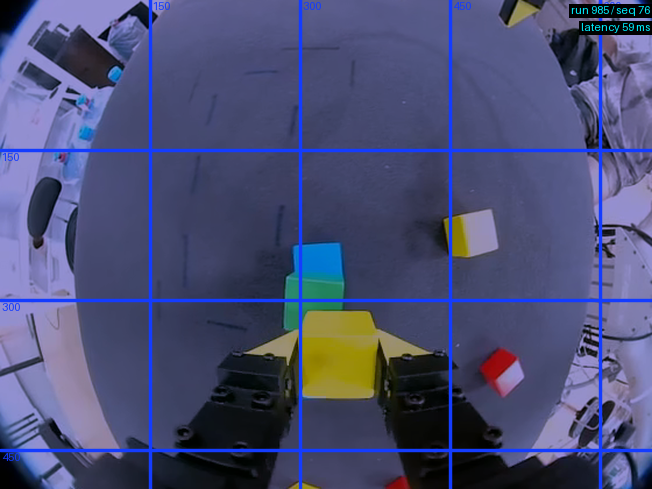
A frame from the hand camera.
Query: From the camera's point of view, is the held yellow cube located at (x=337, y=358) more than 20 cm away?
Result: No.
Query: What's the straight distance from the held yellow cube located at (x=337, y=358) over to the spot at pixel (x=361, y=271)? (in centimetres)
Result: 9.7
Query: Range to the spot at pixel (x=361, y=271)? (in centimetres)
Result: 18.3
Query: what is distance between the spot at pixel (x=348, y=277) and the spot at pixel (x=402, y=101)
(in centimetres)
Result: 16.0
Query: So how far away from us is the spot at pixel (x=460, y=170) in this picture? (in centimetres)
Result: 18.0
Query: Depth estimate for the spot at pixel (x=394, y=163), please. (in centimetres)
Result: 18.3
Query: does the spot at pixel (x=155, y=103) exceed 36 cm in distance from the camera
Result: No.
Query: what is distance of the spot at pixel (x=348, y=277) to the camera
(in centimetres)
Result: 18.3
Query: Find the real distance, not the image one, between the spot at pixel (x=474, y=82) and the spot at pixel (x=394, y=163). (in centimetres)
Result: 14.7
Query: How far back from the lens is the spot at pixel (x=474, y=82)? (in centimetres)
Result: 18.1
